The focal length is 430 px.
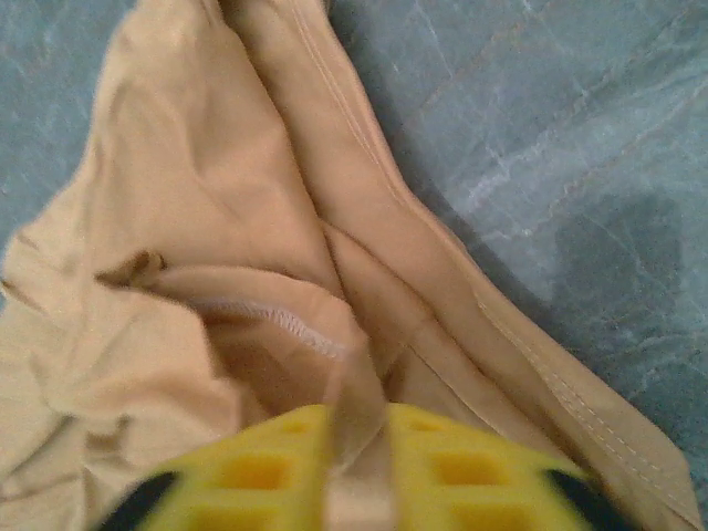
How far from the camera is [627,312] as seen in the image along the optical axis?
0.108 m

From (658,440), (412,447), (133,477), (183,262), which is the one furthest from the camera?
(133,477)

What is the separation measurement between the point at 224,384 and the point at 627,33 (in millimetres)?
148

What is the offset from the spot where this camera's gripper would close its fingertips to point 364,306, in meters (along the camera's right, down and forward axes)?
(0.001, -0.021, 0.044)

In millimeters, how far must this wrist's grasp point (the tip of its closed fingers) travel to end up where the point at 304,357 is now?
46

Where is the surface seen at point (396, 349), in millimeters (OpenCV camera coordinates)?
(12, 27, 133)

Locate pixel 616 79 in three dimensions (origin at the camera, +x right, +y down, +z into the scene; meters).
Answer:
(0.064, -0.045, 0.107)

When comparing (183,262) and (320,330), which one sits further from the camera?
(183,262)

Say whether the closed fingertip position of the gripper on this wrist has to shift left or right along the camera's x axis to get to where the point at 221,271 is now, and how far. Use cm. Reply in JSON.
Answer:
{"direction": "left", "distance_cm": 4.6}

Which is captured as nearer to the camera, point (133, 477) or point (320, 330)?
point (320, 330)

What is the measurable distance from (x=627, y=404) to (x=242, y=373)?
0.366 feet

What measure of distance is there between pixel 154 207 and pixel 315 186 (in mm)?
58

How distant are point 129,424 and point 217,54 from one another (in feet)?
0.470

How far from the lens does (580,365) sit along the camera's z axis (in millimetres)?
110

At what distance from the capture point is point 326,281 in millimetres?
137

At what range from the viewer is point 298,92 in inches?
5.71

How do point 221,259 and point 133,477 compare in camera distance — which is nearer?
point 221,259

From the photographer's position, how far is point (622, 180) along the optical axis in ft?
0.351

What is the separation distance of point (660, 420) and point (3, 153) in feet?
1.131

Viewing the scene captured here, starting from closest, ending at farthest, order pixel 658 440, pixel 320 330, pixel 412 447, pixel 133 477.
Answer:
pixel 412 447 → pixel 658 440 → pixel 320 330 → pixel 133 477

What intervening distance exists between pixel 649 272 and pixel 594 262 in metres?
0.012

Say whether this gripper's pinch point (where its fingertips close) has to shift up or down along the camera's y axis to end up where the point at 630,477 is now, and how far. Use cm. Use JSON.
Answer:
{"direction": "down", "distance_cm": 1.8}

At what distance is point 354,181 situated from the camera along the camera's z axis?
14.2 cm

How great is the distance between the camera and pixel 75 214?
6.71 inches

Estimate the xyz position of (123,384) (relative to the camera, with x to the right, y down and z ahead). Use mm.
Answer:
(-88, 46, 160)

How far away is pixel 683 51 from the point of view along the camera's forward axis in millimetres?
100

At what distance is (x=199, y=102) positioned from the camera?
13.7cm
